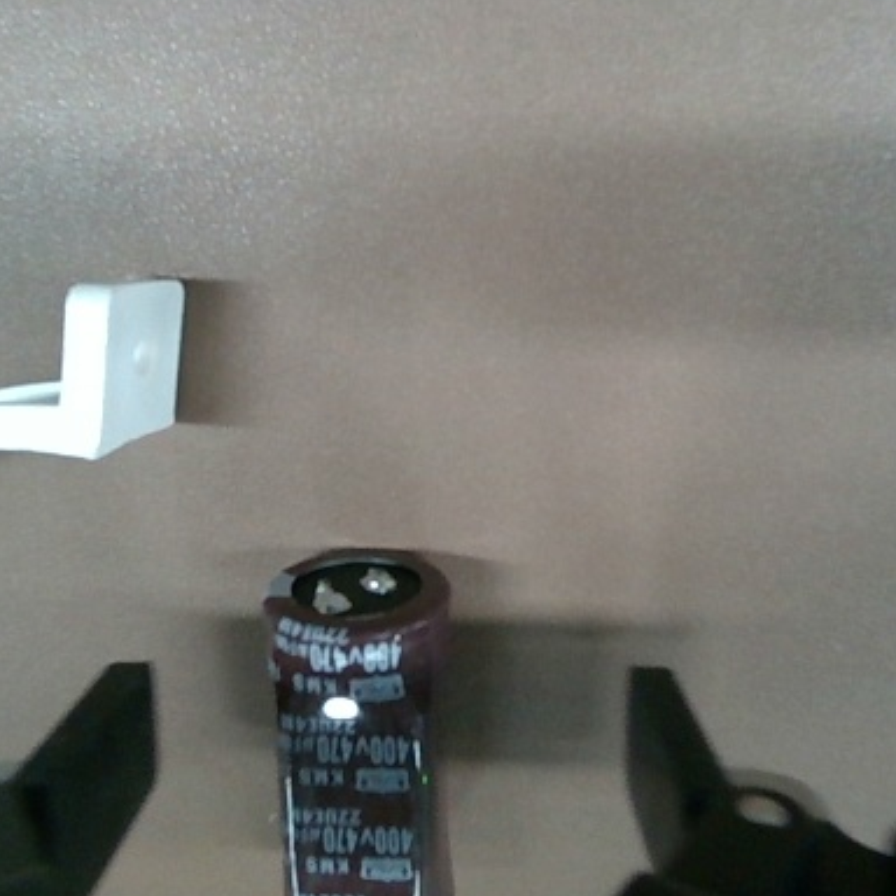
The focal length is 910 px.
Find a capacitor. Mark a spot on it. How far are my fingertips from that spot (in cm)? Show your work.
Where the fingertips would meet: at (389, 725), depth ≈ 16.4 cm
Capacitor: at (362, 726), depth ≈ 13.4 cm
Forward = object depth - fingertip depth = 13.4 - 16.4 = -3.0 cm
Right of the fingertips ≈ -0.2 cm
Down from the fingertips ≈ -1.1 cm
Total distance = √(forward² + right² + down²) = √((-3.0)² + (-0.2)² + (-1.1)²) = 3.2 cm
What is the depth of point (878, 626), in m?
0.152
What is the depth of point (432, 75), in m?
0.139
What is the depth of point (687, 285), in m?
0.142
